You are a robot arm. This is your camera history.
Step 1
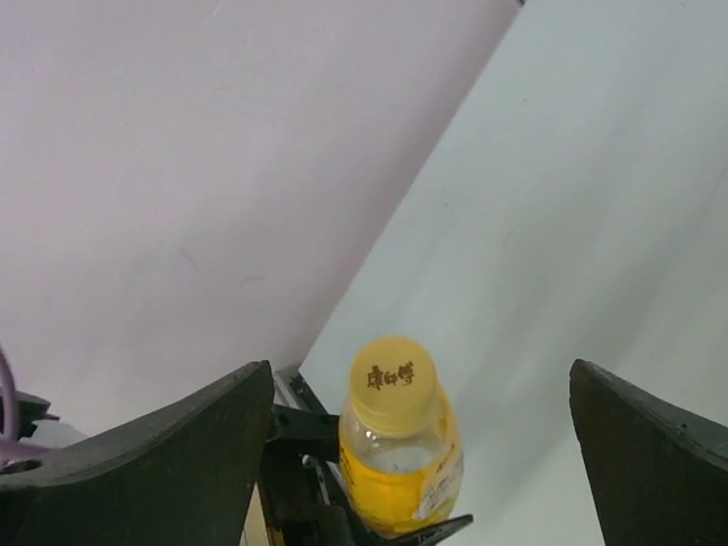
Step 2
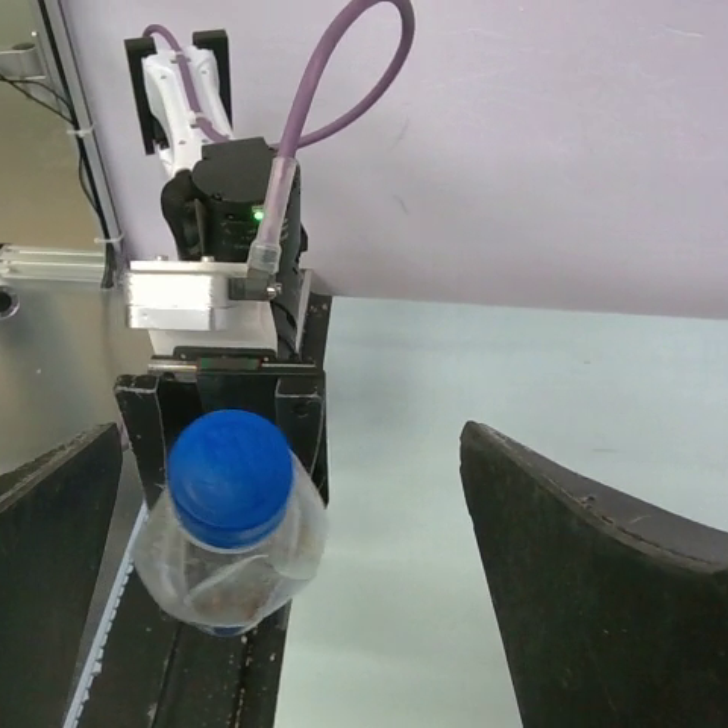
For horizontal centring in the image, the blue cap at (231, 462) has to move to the right.
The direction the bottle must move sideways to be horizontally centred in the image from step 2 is right.
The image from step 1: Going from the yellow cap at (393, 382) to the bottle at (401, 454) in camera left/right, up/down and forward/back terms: 0.2 centimeters to the right, 3.0 centimeters down and 2.2 centimeters forward.
